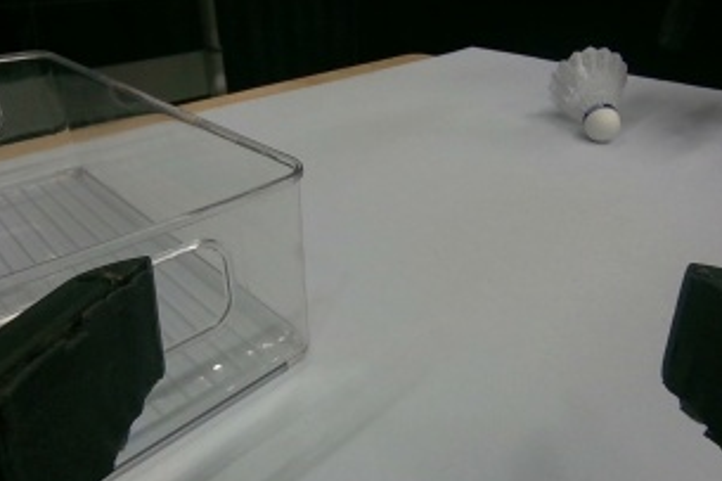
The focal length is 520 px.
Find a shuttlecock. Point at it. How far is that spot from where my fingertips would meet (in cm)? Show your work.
Where the fingertips would meet: pixel (408, 295), depth ≈ 11.4 cm
Shuttlecock: pixel (590, 88), depth ≈ 41.4 cm
Forward = object depth - fingertip depth = 41.4 - 11.4 = 30.0 cm
Right of the fingertips ≈ 17.3 cm
Down from the fingertips ≈ -14.7 cm
Distance = √(forward² + right² + down²) = √(30.0² + 17.3² + (-14.7)²) = 37.6 cm
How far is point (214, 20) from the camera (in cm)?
151.1
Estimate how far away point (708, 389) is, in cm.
7.7
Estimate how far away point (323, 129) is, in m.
0.417
